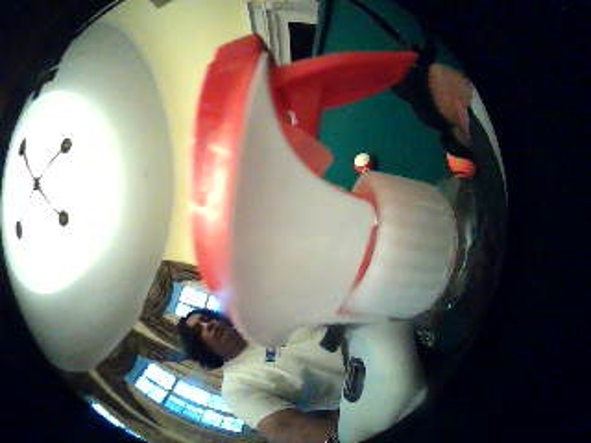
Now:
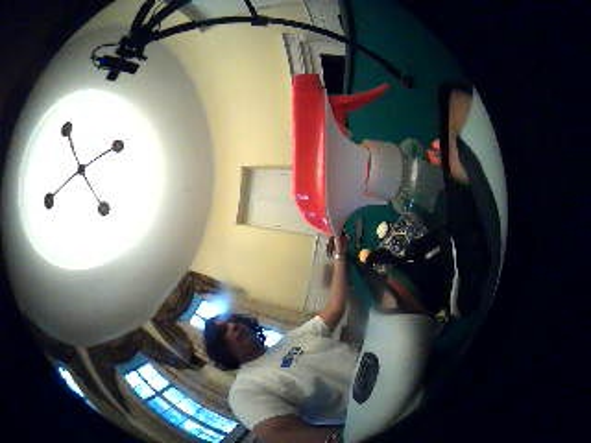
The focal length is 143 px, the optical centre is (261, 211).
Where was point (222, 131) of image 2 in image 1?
[178, 106]
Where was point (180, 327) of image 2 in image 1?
[167, 320]
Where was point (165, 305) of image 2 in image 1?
[148, 301]
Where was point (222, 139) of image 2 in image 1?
[178, 114]
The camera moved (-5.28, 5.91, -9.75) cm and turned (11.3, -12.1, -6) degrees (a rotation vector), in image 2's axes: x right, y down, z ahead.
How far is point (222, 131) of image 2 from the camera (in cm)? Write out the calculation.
In image 1: (178, 106)
Lens distortion: too large to triangulate
Depth by eye ≈ 312.6 cm
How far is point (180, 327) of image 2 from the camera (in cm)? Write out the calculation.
In image 1: (167, 320)
Lens distortion: too large to triangulate
Depth by eye ≈ 193.8 cm
